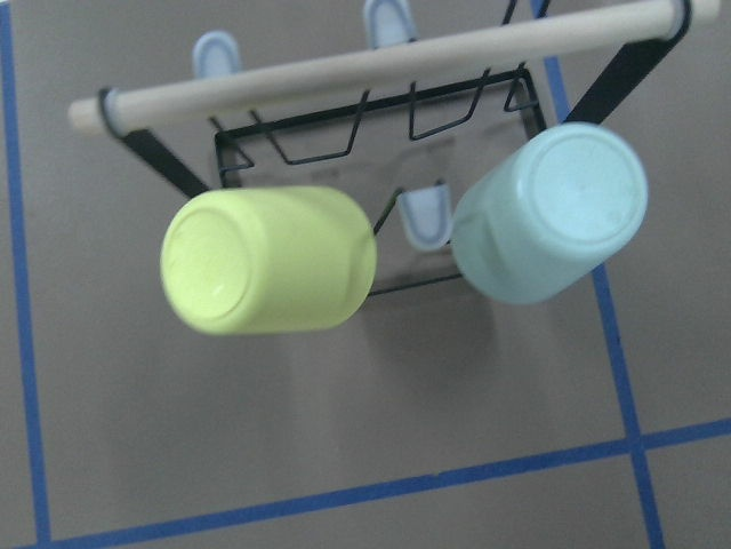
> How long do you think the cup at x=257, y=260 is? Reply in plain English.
Tip to tip, the cup at x=257, y=260 measures about 0.105 metres.
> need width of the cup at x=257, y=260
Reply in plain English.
The cup at x=257, y=260 is approximately 0.062 metres in width.
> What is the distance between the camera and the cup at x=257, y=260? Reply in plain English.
The distance between the lens and the cup at x=257, y=260 is 0.209 metres.
